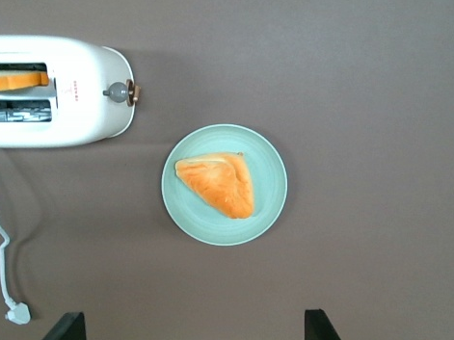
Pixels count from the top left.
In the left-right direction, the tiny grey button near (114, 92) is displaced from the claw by 12.1 cm to the left.
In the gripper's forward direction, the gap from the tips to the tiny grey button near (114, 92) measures 30.5 cm.
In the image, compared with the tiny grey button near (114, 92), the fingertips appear lower.
